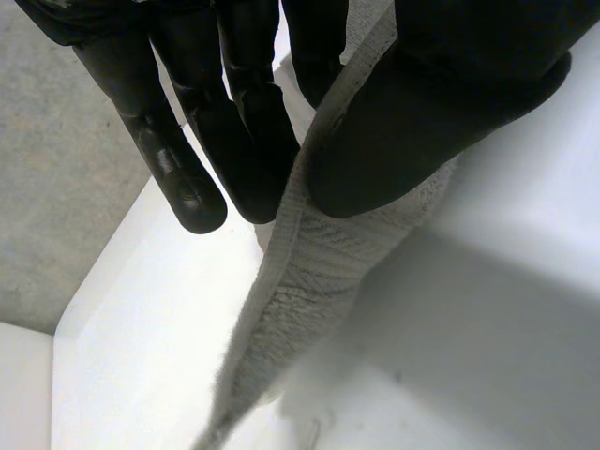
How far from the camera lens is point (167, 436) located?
283 mm

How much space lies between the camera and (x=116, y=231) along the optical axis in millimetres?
636

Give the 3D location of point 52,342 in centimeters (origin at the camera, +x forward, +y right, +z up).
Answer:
(59.7, -40.7, -18.8)

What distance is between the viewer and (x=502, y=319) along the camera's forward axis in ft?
0.515

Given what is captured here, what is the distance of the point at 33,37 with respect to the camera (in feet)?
1.700

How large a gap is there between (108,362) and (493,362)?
1.347 ft

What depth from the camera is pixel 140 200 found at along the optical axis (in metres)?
0.622

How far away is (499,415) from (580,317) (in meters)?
0.050

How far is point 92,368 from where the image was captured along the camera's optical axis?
439mm

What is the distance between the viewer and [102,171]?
0.610m

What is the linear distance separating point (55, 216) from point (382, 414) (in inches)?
24.23

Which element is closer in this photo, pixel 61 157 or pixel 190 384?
pixel 190 384

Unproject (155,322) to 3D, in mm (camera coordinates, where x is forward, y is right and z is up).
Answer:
(380, -151, -98)

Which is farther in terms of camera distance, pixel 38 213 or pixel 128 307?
pixel 38 213

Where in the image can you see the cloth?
[309,281]

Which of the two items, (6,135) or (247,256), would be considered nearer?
(247,256)

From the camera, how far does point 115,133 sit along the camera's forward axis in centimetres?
60.5

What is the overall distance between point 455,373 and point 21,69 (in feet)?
2.157
